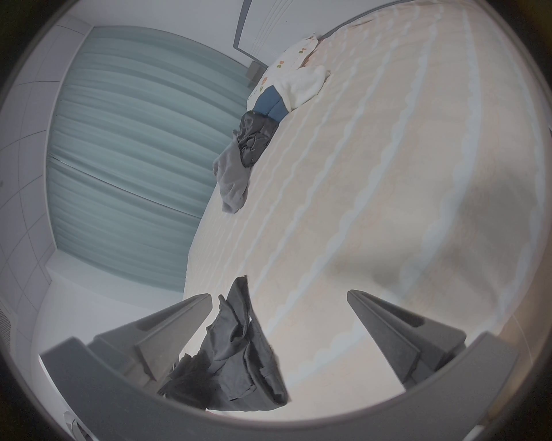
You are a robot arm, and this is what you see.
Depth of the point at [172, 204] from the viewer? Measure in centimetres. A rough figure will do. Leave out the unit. 150
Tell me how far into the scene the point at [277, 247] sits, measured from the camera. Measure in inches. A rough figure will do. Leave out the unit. 9
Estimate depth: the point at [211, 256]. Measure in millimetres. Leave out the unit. 572
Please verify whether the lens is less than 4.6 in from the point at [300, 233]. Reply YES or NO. NO
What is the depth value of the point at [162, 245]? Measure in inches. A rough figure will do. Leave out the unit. 67
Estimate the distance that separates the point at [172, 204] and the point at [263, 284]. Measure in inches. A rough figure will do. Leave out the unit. 69
